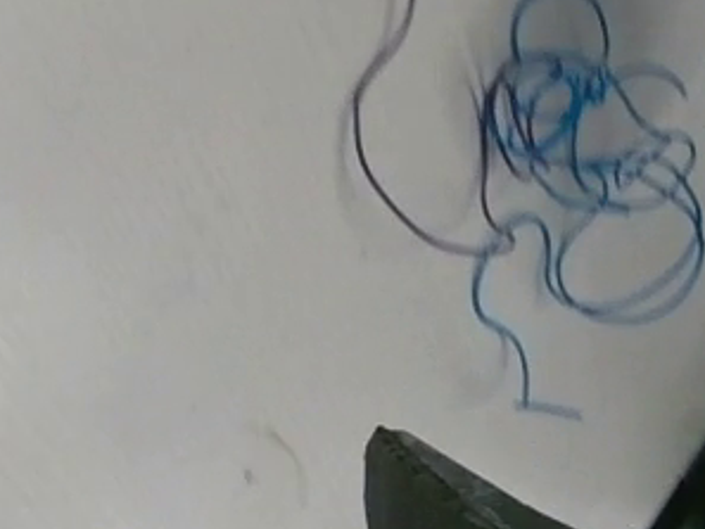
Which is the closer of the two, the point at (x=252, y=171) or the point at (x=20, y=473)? The point at (x=20, y=473).
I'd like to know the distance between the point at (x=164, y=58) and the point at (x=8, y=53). Around 5.1 cm.
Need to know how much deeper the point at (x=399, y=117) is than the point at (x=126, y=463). Around 7.6 cm.
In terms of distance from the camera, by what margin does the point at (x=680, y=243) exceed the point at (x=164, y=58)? Around 25.5 cm.
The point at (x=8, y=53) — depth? Around 25.1 cm.
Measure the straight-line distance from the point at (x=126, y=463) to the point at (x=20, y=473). Around 3.7 cm.
